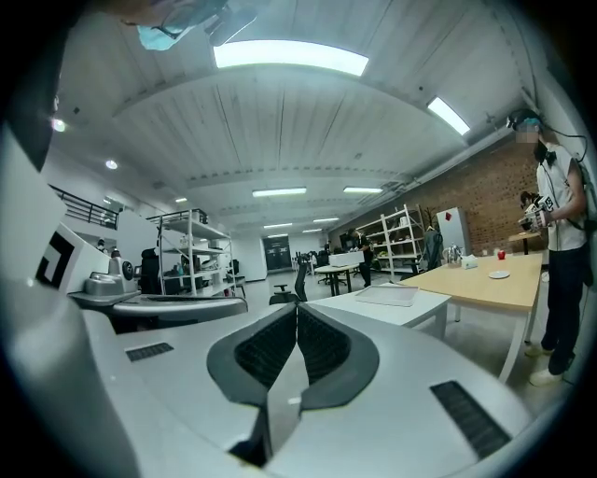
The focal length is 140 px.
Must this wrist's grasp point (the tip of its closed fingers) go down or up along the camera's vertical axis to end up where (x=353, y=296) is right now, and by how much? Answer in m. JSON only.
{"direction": "down", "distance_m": 0.401}

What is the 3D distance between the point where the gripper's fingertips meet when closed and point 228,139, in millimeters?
2348

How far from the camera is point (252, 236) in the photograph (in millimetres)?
6179

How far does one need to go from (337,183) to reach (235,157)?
8.558 feet

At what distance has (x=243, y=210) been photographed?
169.36 inches

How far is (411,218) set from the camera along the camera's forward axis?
3206mm

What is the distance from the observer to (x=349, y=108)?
4.618 ft

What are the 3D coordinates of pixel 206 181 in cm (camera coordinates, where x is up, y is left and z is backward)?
(106.0, 181.7, -240.8)

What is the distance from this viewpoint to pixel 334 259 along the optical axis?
2891mm

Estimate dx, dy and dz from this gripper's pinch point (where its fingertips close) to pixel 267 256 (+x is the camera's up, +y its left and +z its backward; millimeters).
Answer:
(-912, 1401, -6152)

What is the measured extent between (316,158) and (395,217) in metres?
3.071

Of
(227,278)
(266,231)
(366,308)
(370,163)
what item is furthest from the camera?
(266,231)

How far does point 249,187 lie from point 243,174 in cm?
62.6

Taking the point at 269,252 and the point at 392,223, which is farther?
the point at 269,252

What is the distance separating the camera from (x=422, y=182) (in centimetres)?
289.4

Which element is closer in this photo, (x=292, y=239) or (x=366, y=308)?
(x=366, y=308)

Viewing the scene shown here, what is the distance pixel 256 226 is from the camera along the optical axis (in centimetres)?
556.5

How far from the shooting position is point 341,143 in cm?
209.5

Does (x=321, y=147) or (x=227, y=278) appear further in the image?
(x=227, y=278)

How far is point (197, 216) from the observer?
6.876 feet

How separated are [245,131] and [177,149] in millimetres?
1109

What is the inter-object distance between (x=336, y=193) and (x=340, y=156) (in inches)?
75.86

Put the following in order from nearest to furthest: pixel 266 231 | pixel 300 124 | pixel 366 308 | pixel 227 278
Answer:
1. pixel 366 308
2. pixel 300 124
3. pixel 227 278
4. pixel 266 231

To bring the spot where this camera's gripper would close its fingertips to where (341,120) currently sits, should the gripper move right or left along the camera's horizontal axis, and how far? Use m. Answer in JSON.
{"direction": "right", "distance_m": 0.622}

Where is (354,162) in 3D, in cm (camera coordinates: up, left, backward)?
(155.0, -119.8, -272.0)

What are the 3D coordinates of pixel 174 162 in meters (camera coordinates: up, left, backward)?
(1.213, 2.074, -1.757)

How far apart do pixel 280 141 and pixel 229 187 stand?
5.602ft
